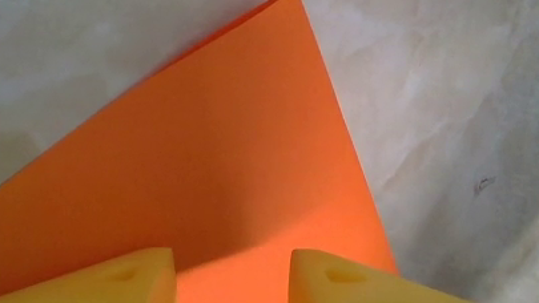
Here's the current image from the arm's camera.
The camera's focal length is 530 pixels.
How far is the orange paper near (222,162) from my fingertips (inches)? Just the number.

0.8

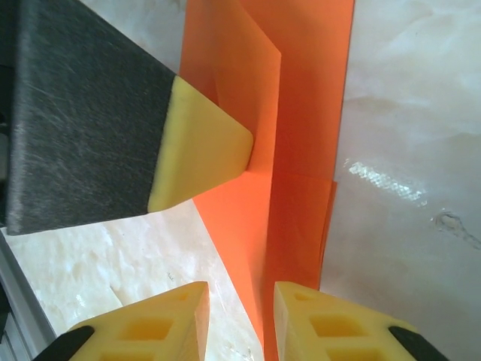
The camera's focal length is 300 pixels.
How far is the orange paper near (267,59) from my fingertips (inches)? Just the number.

3.9

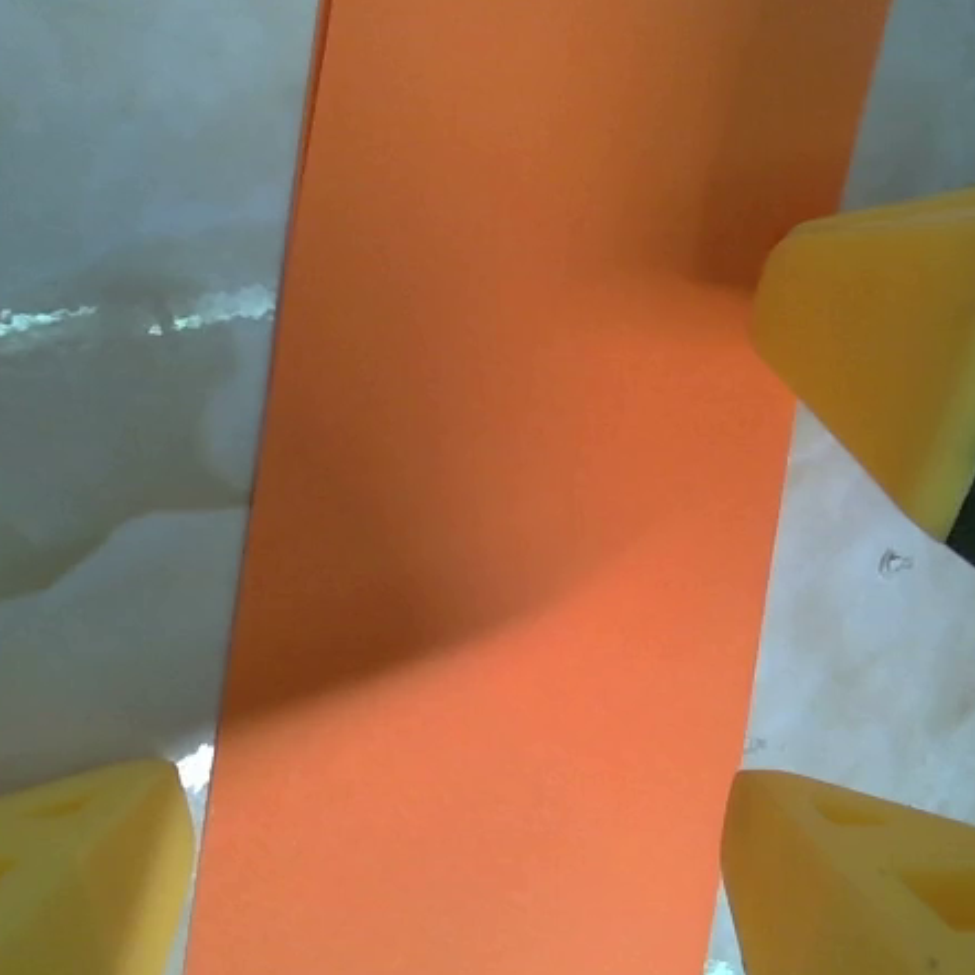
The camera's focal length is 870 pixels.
How far is the orange paper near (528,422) from my fingertips (inches)? Just the number.

1.9

